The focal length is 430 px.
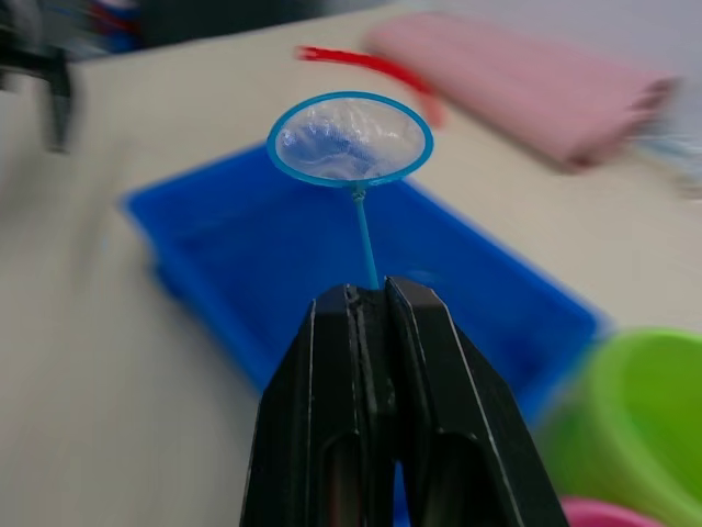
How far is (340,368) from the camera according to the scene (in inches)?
2.41

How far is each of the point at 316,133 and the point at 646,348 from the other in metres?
0.205

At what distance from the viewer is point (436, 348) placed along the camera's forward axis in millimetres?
65

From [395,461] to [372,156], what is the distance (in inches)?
6.06

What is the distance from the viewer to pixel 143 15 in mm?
905

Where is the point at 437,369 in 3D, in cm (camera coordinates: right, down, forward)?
(1.2, 1.6, 6.2)

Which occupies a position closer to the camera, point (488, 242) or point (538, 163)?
point (488, 242)

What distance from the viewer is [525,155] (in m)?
0.536

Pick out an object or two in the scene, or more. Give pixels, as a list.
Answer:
- net (350, 138)

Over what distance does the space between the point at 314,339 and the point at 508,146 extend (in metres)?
0.547

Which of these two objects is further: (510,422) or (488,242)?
(488,242)

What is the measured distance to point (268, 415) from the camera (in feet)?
0.200

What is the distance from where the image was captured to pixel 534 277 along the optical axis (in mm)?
280

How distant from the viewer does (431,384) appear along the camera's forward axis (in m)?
0.060

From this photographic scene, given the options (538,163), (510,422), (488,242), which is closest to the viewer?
(510,422)

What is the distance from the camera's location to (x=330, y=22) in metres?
0.804

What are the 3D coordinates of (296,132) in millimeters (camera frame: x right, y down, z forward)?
(-26, -61, 208)

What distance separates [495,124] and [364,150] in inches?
17.19
